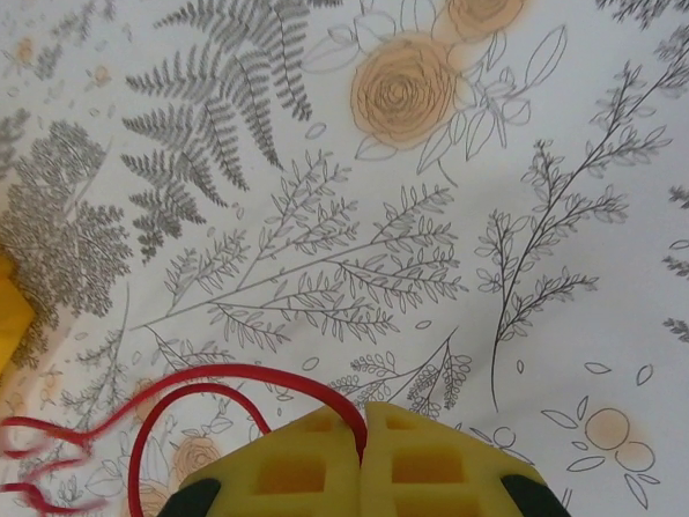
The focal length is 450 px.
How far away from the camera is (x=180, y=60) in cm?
20.4

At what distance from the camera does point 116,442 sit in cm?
21.4

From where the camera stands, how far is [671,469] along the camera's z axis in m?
0.125

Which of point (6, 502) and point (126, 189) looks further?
point (6, 502)

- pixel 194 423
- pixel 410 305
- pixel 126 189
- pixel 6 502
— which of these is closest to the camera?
pixel 410 305

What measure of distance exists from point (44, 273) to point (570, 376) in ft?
0.823

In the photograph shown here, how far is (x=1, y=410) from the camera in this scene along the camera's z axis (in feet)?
0.822

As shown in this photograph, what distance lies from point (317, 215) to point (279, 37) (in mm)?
76

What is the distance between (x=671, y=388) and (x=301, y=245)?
0.128 m

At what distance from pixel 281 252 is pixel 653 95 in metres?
0.135

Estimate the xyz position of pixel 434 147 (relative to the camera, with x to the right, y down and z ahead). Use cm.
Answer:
(3.1, -3.9, 15.6)

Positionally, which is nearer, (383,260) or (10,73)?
(383,260)

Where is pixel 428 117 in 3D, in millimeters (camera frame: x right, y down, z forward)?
(29, -49, 157)

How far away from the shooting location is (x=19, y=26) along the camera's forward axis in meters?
0.252

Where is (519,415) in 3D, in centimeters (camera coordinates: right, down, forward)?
(5.6, 5.0, 14.2)

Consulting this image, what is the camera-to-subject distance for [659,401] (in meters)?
0.127

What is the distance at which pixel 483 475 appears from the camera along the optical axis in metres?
0.063

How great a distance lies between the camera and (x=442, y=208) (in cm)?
15.4

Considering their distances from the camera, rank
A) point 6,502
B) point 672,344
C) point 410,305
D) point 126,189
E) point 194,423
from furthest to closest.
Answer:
point 6,502
point 126,189
point 194,423
point 410,305
point 672,344

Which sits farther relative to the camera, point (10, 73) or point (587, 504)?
point (10, 73)

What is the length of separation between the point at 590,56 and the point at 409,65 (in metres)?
0.058

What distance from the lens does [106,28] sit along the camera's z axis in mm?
224

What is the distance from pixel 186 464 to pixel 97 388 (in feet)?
0.205
